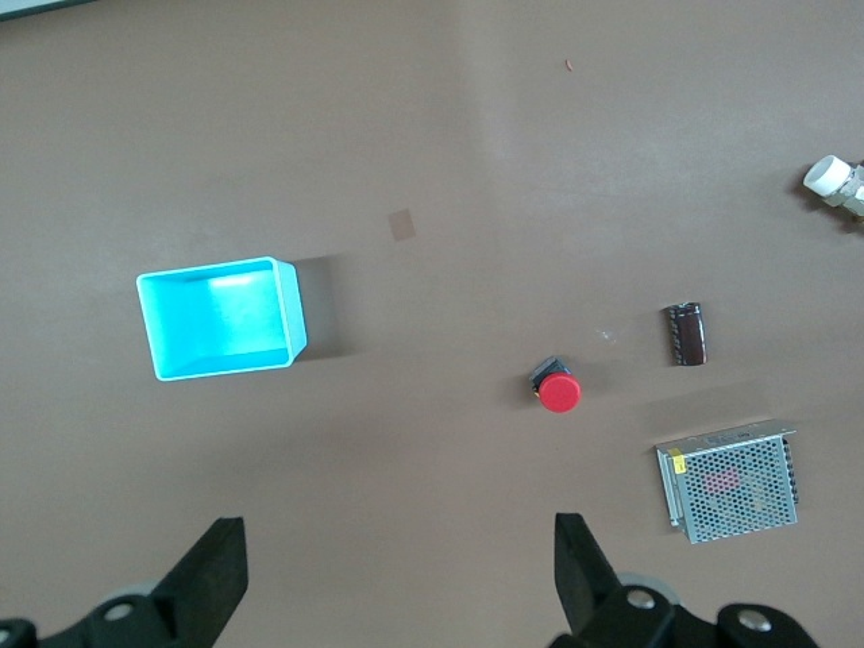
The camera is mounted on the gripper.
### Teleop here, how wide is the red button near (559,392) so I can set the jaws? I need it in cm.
Best guess: 3.8 cm.

